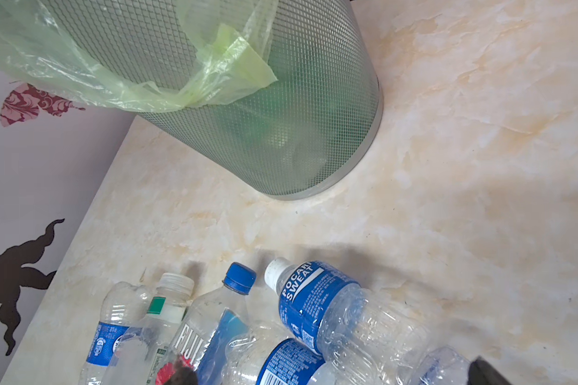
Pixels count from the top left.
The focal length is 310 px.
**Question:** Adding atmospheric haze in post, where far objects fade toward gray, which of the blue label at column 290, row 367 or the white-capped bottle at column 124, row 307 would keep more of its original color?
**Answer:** the blue label

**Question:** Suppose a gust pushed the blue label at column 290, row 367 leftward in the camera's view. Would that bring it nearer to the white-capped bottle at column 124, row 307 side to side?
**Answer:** yes

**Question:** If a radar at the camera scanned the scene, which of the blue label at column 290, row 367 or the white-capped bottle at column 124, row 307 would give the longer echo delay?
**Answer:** the white-capped bottle

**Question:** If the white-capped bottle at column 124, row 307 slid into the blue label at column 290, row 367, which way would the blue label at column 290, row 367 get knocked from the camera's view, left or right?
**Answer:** right

